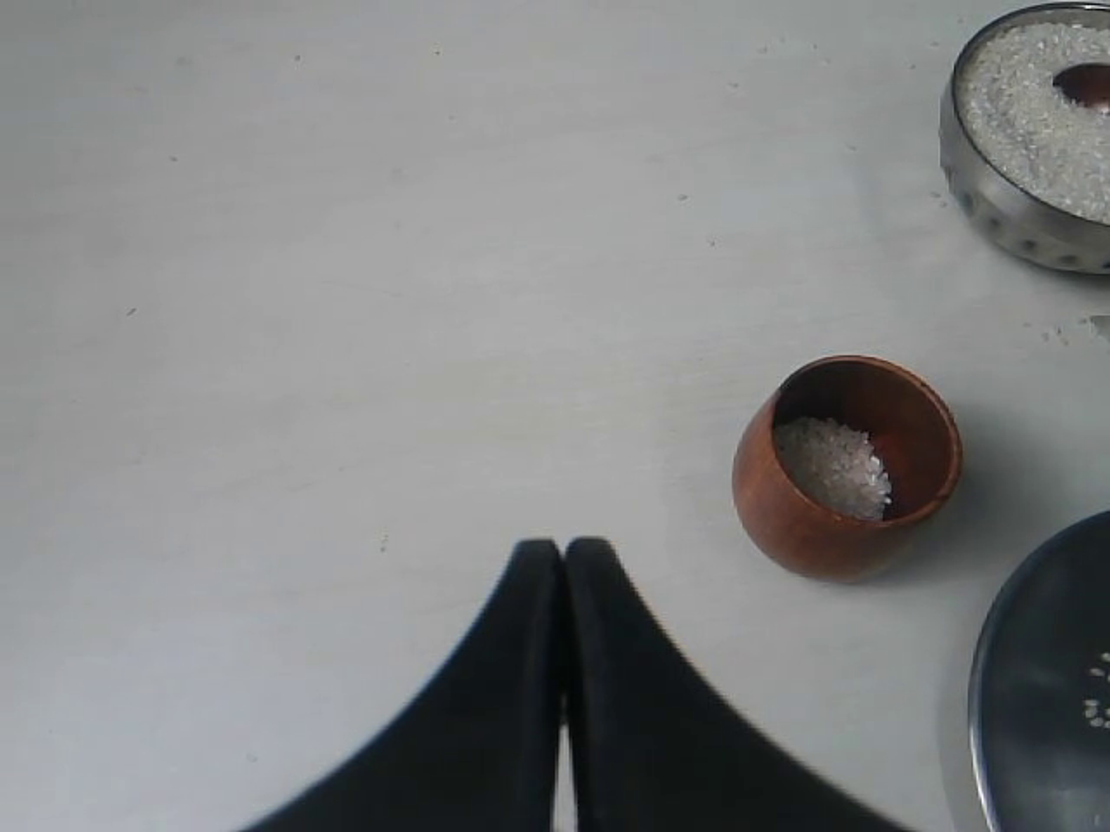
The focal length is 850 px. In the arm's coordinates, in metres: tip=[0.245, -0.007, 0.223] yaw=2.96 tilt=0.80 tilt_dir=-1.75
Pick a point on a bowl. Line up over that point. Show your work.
Bowl: pixel (1027, 222)
Spot straight below the gripper: (555, 717)
Gap right in the image ≈ 0.206 m
Gap up in the image ≈ 0.202 m
Image right, in the arm's axes = (cos(yaw), sin(yaw)) = (cos(2.96), sin(2.96)) = (-0.984, 0.181)
Image up, in the arm's axes = (-sin(yaw), cos(yaw)) = (-0.181, -0.984)
Move = gap right * image right + gap up * image up = 0.206 * (-0.984, 0.181) + 0.202 * (-0.181, -0.984) = (-0.239, -0.161) m
Target = tip + move = (0.245, -0.007) + (-0.239, -0.161) = (0.006, -0.168) m
Distance to move = sqrt((-0.239)^2 + (-0.161)^2) = 0.288 m
Lined up to begin with (within 0.02 m)? 0.288 >= 0.02, so no
